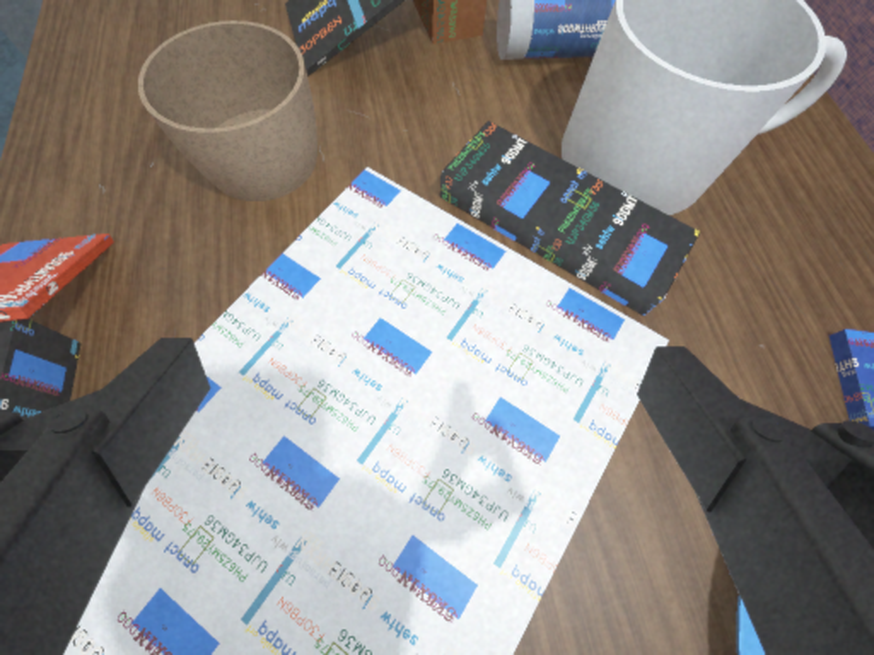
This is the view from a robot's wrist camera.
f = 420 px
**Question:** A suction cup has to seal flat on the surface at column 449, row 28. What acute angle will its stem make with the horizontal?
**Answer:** 0°

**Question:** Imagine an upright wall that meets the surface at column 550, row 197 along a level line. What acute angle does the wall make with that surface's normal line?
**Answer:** 0°

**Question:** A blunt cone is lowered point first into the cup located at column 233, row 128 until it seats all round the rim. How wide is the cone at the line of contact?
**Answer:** 7.9 centimetres

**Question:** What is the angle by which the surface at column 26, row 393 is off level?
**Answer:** 90°

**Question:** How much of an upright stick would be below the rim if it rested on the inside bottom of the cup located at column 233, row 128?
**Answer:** 5.1 centimetres

